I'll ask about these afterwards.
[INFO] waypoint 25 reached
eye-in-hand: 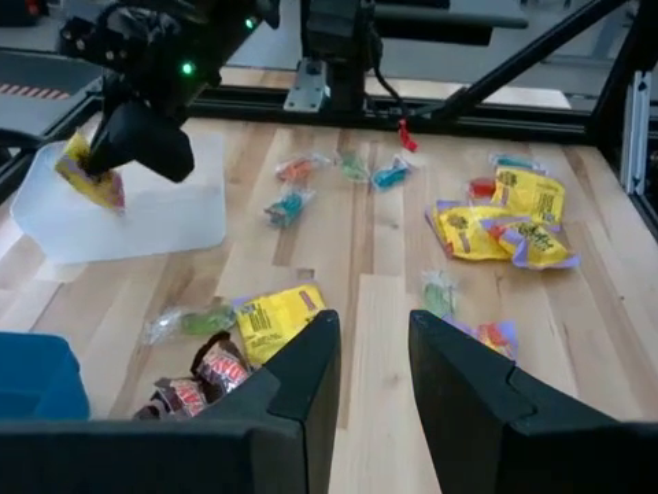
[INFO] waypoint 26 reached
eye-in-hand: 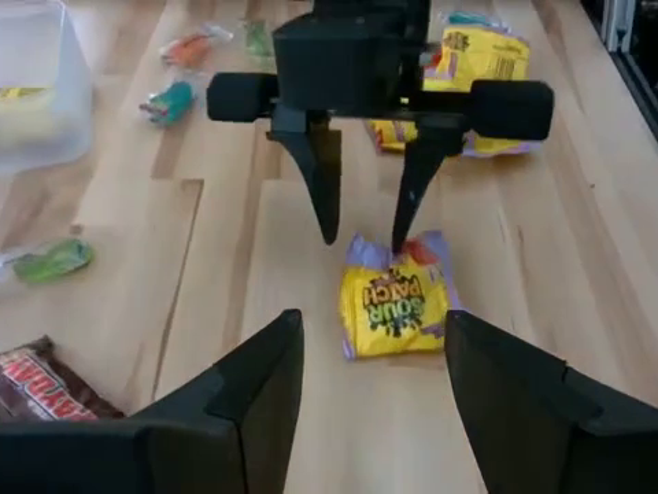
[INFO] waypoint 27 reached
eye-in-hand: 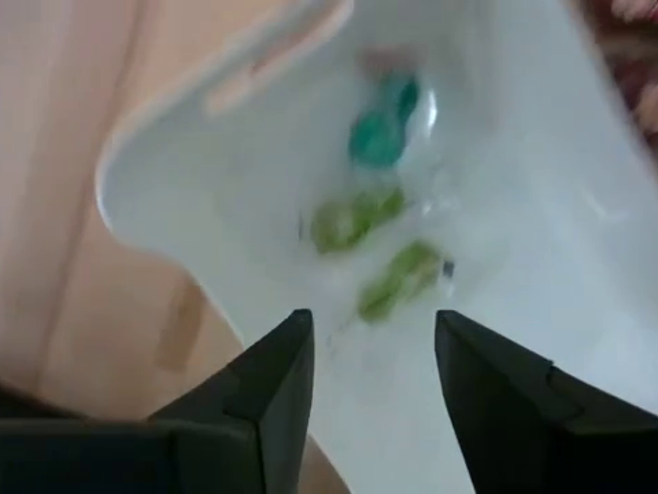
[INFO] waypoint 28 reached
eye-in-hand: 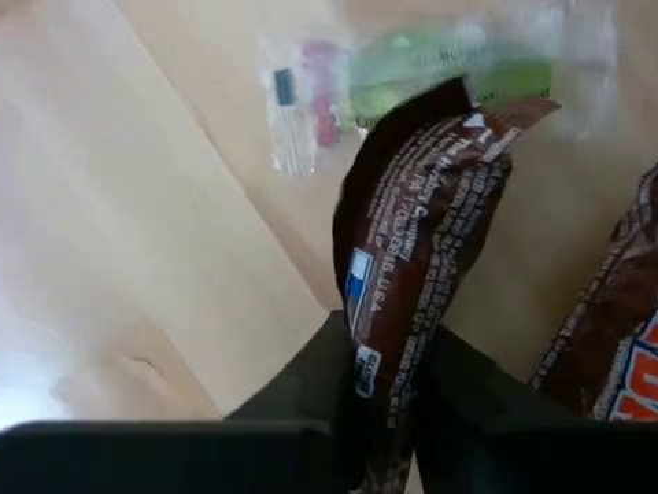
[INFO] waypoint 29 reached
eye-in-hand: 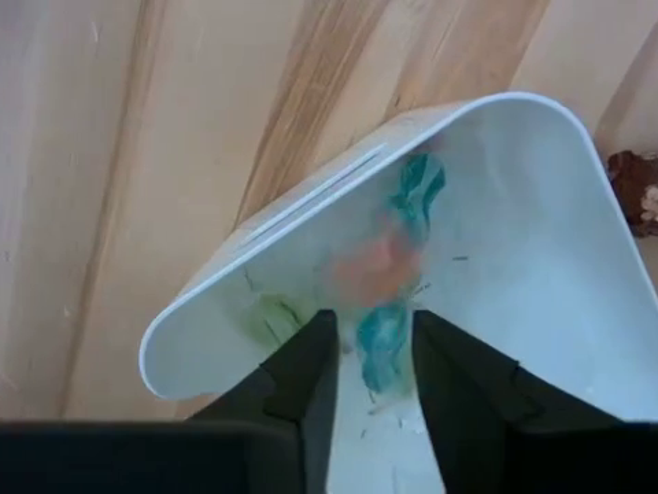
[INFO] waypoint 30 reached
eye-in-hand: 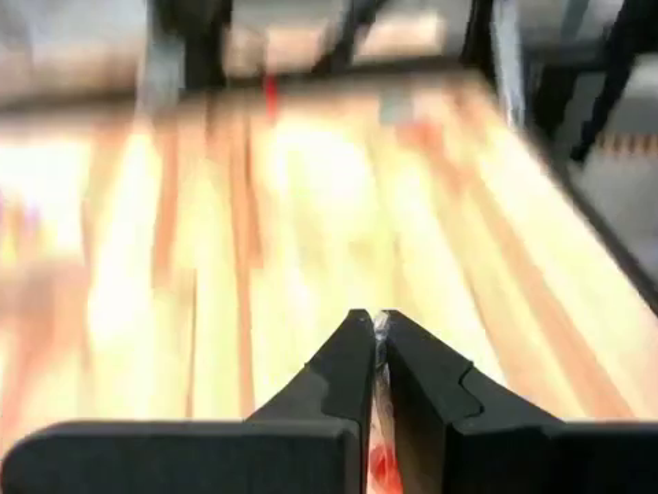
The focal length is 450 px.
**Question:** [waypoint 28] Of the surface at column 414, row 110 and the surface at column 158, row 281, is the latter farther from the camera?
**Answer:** Yes.

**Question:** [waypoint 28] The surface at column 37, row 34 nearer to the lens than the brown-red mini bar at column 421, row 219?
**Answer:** No.

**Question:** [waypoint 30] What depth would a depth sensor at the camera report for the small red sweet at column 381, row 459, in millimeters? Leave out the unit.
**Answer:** 280

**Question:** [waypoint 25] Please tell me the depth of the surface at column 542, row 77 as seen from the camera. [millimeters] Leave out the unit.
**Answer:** 2854

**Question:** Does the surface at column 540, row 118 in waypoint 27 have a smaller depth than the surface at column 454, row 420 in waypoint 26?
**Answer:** Yes.

